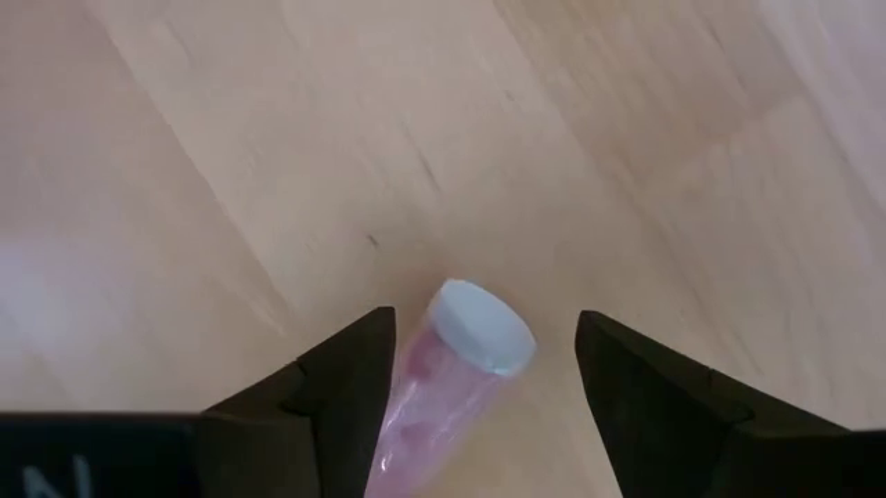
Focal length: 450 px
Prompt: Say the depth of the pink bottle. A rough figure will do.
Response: 5 in

